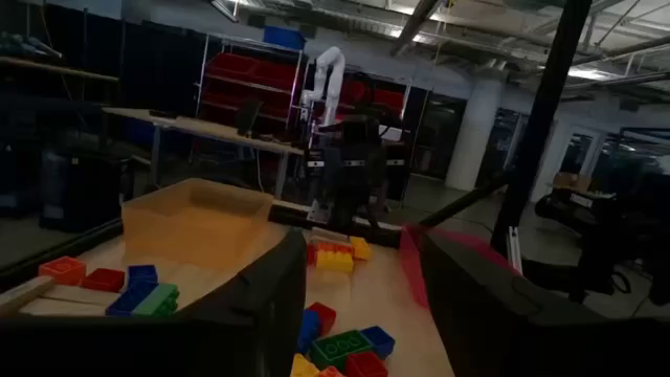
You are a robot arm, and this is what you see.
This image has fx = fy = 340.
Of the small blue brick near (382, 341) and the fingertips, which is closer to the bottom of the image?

the small blue brick near (382, 341)

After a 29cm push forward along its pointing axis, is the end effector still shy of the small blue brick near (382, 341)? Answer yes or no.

no

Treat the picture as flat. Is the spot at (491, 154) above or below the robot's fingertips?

above

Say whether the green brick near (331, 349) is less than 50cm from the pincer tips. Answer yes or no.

yes

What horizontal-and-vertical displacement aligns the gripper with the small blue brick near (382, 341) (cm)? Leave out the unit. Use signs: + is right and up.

[4.1, -24.0]

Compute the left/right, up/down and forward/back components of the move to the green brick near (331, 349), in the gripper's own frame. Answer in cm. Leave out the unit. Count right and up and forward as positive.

[-1.7, -22.7, 18.6]

